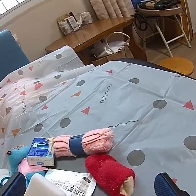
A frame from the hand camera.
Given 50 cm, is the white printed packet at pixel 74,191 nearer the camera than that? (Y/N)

Y.

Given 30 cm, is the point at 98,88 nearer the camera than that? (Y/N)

N.

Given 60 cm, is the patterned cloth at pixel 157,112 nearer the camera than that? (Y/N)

Y.

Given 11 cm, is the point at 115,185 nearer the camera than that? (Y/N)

N.

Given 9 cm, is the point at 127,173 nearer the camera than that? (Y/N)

N.

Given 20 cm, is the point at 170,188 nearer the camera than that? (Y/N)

Y.

